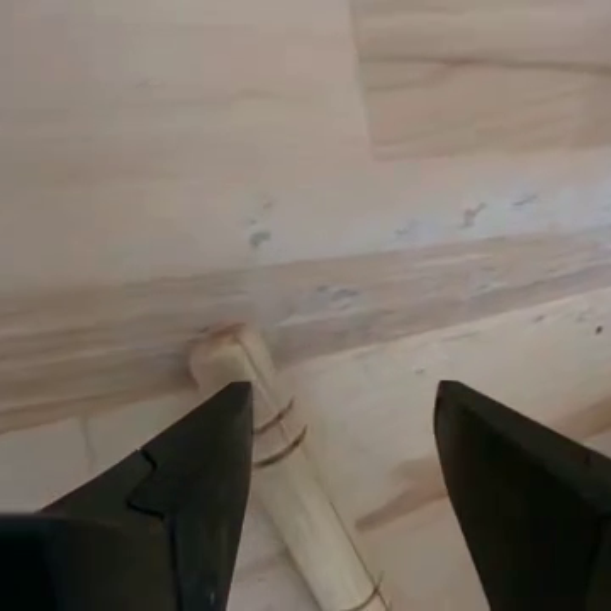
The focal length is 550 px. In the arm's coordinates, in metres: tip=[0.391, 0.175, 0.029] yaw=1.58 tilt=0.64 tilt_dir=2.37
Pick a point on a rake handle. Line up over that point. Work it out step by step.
Rake handle: at (282, 462)
Spot straight below the gripper: (288, 394)
Error right in the image ≈ -0.001 m
Error up in the image ≈ -0.016 m
Image right, in the arm's axes = (cos(yaw), sin(yaw)) = (cos(1.58), sin(1.58)) = (-0.009, 1.000)
Image up, in the arm's axes = (-sin(yaw), cos(yaw)) = (-1.000, -0.009)
Move = error right × image right + error up × image up = -0.001 × (-0.009, 1.000) + (-0.016) × (-1.000, -0.009) = (0.016, -0.001) m
Target = tip + move = (0.391, 0.175) + (0.016, -0.001) = (0.407, 0.174) m
Distance to move = √(0.016² + (-0.001)²) = 0.016 m
Lined up to begin with (within 0.02 m)? 0.016 < 0.02, so yes
